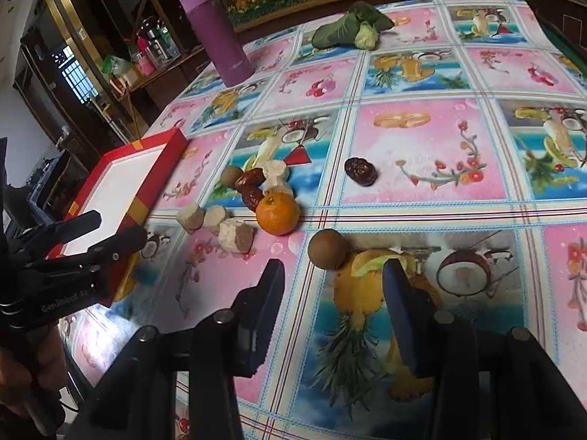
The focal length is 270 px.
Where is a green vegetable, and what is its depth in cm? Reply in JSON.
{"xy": [368, 37], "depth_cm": 34.1}
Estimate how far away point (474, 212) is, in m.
0.158
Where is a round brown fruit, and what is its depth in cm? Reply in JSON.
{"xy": [329, 247], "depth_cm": 15.3}
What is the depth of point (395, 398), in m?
0.104
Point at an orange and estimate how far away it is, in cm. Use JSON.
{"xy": [278, 210], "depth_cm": 17.7}
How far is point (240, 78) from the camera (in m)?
0.432
